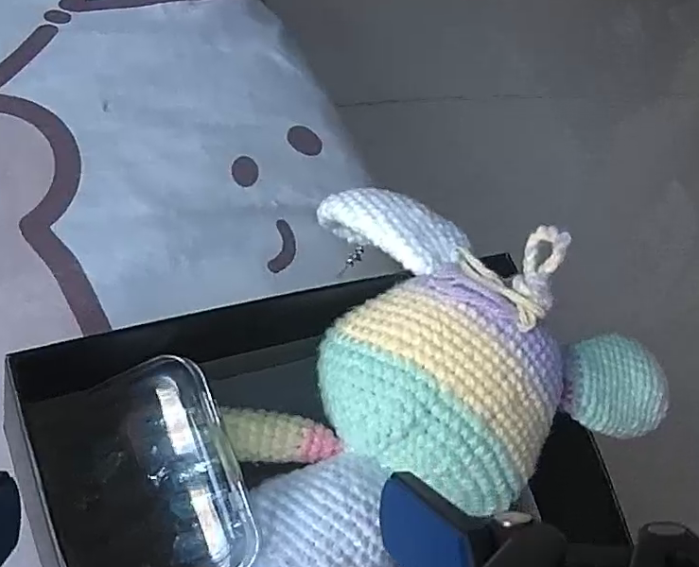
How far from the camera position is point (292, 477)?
0.723ft

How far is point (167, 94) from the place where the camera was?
336mm

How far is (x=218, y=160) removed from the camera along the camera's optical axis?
328 millimetres

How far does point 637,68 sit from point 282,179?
85.9 cm

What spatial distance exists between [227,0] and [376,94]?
29.9 centimetres

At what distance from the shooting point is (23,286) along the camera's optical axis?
0.256 meters

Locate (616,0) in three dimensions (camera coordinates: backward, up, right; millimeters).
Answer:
(-1105, 486, 483)

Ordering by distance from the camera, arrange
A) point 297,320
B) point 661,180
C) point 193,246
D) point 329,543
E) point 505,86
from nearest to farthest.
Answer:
point 329,543 < point 297,320 < point 193,246 < point 505,86 < point 661,180

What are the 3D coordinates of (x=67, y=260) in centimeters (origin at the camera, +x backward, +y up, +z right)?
(-27.0, 1.0, -11.3)

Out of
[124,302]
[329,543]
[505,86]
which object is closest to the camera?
[329,543]

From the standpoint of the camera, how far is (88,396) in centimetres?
21.7

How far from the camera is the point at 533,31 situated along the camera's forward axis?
89.2 centimetres

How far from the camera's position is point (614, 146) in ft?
2.736

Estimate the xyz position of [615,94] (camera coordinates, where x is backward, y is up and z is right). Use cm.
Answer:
(-90.7, 25.7, 37.5)

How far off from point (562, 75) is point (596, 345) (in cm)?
69.0

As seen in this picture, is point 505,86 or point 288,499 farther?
point 505,86

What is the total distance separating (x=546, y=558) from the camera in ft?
0.307

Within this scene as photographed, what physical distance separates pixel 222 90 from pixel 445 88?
42.5 centimetres

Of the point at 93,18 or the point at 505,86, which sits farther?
the point at 505,86

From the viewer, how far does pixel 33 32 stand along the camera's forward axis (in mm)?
321

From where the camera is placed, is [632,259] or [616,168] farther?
[616,168]

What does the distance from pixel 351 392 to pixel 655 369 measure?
13.4 cm

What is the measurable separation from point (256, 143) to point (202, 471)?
0.191m
